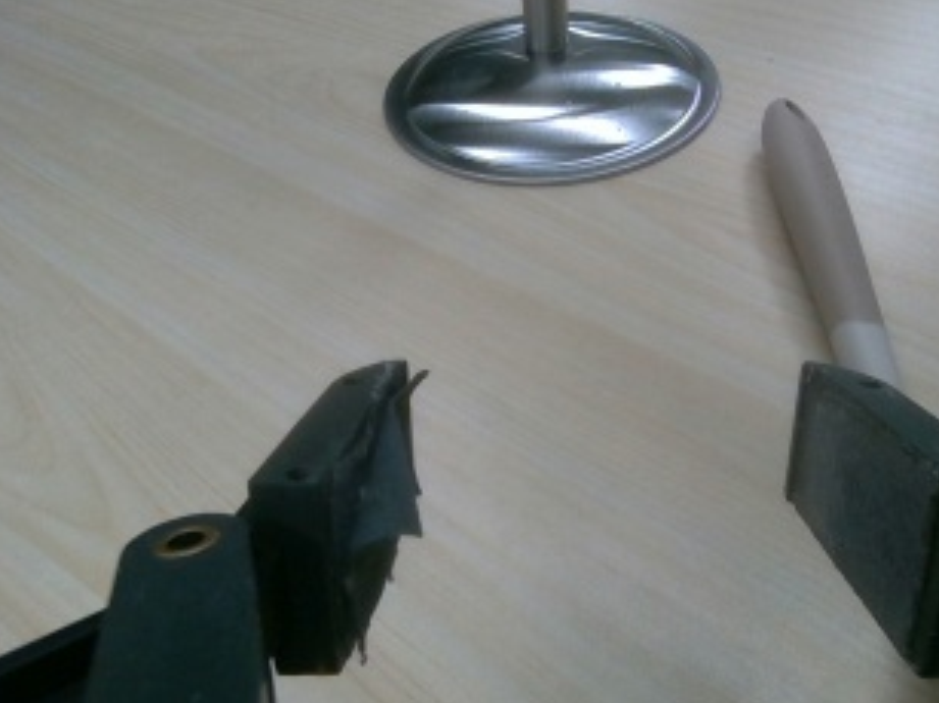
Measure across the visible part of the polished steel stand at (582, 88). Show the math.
True span ≈ 14.4 cm
Opposite edges: (389, 88), (717, 88)
Span in the image = 717 − 389 = 328 px
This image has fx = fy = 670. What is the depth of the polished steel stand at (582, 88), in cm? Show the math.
Depth = focal length × true span ÷ span in the image = 670 × 14.4 ÷ 328 = 29.4 cm
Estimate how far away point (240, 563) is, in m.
0.061
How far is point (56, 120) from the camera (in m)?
0.306
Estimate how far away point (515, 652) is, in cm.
14.8
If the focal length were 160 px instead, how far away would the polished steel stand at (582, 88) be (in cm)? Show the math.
Depth = focal length × true span ÷ span in the image = 160 × 14.4 ÷ 328 = 7.0 cm
